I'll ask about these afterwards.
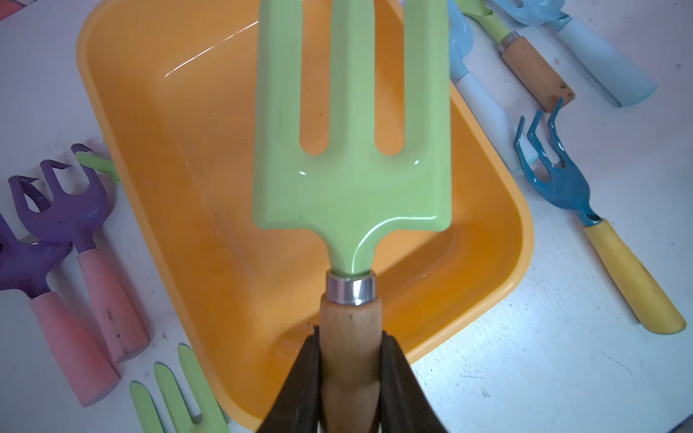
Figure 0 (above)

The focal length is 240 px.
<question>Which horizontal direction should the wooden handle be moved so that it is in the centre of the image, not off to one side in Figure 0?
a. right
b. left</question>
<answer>b</answer>
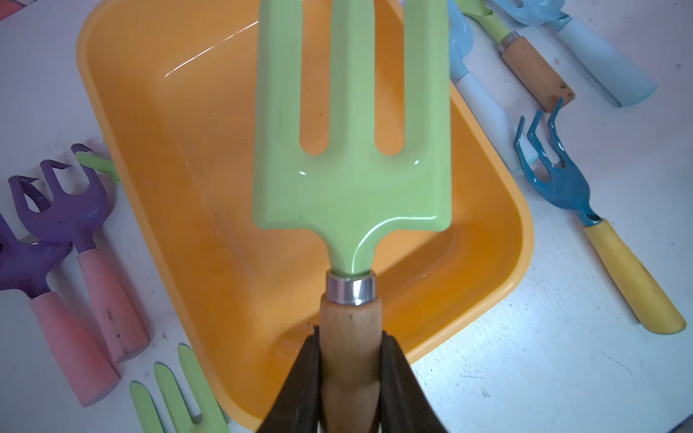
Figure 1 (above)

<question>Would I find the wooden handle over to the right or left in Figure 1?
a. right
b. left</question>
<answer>a</answer>
